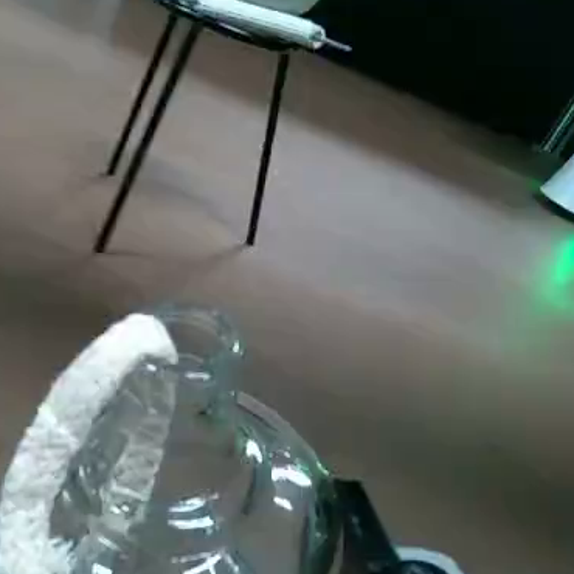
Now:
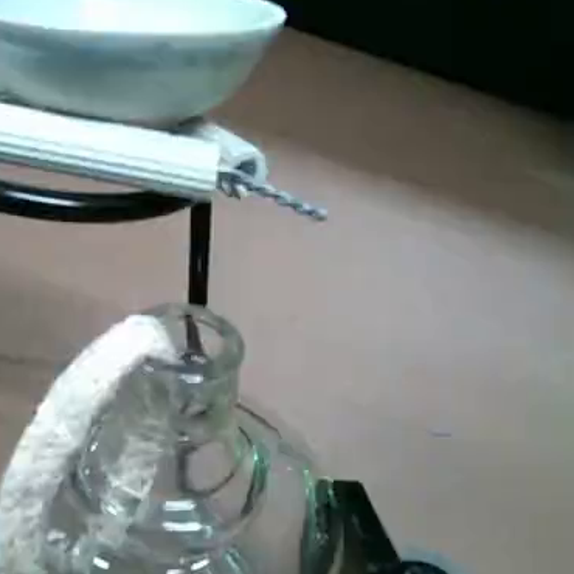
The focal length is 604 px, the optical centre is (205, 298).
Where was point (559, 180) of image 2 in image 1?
[475, 160]
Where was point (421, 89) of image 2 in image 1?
[373, 89]
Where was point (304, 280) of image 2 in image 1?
[295, 177]
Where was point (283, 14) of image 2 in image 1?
out of view
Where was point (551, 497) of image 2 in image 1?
[443, 286]
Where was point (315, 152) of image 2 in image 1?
[295, 115]
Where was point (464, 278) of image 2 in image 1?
[399, 195]
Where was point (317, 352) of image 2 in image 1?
[307, 208]
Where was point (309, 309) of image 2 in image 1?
[300, 190]
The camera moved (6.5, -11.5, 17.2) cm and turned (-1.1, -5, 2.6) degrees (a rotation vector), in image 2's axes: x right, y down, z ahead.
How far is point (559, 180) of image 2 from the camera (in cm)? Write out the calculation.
Match in image 1: (475, 160)
Lens distortion: small
With the camera's turn undone = (475, 160) rotated by (1.1, 5, -2.6) degrees = (535, 127)
Shift in y = 127 - 180 = -53 px
Pixels from centre = 127 - 298 = -171 px
Depth = (focal length * move down - pixels from centre * move ahead) / shift = (604 * (-11.5) - (-171) * 17.2) / (-53) = (-6946 - (-2941.2)) / (-53) = -4004.8 / (-53) = 75.6 cm
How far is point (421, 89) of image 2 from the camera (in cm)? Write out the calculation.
Match in image 1: (373, 89)
Lens distortion: small
With the camera's turn undone = (373, 89) rotated by (1.1, 5, -2.6) degrees = (422, 61)
Shift in y = 61 - 89 = -28 px
Pixels from centre = 61 - 298 = -237 px
Depth = (focal length * move down - pixels from centre * move ahead) / shift = (604 * (-11.5) - (-237) * 17.2) / (-28) = (-6946 - (-4076.4)) / (-28) = -2869.6 / (-28) = 102.5 cm
